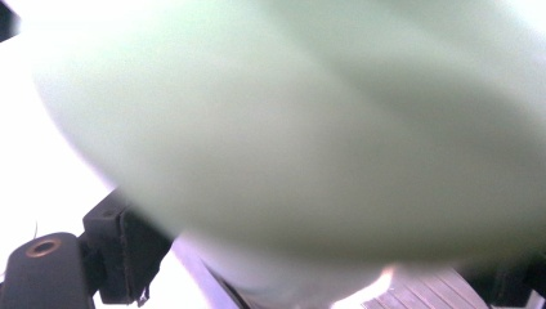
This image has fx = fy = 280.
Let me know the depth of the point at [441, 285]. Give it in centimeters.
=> 18.1 centimeters
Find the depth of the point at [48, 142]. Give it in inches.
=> 9.7 inches
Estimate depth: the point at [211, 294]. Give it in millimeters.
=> 182 millimeters
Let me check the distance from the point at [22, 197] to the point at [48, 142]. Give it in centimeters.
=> 5.2 centimeters
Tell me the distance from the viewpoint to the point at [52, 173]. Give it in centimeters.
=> 23.0 centimeters
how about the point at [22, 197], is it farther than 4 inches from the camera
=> yes
